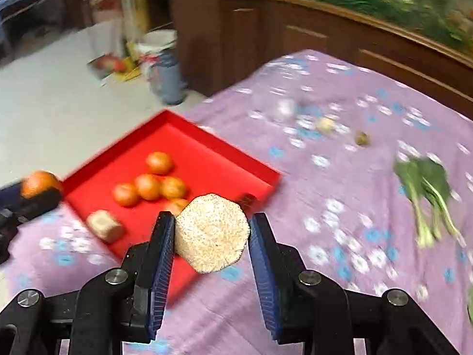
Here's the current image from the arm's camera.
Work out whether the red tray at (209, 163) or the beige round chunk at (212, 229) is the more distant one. The red tray is more distant.
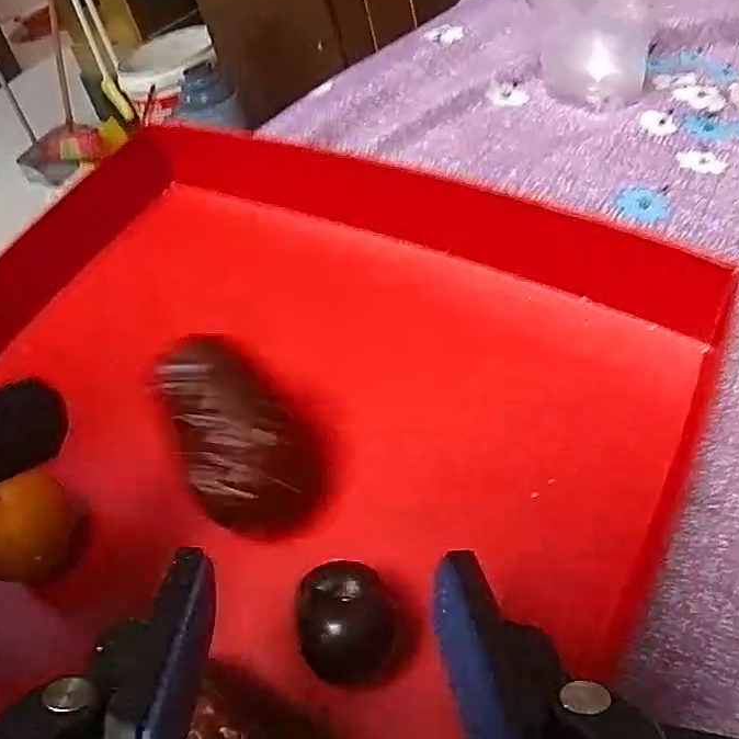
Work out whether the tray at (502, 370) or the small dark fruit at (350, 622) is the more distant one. The tray is more distant.
